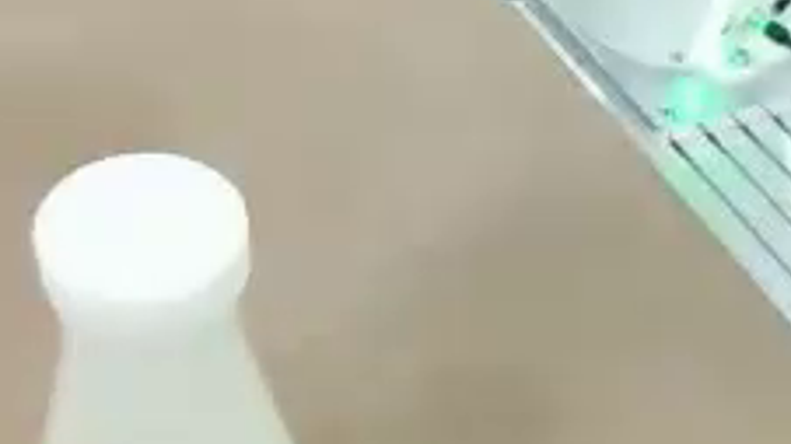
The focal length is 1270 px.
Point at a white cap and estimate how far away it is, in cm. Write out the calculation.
Position in the image: (138, 235)
Edge pixels: (33, 242), (246, 242)
Apparent size = 246 - 33 = 213 px
Physical size ≈ 5.1 cm
Distance = focal length * physical size / apparent size = 1270 * 5.1 / 213 = 30.4 cm
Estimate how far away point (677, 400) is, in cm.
49.3
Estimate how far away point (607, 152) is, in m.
0.607
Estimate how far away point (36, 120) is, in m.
0.582
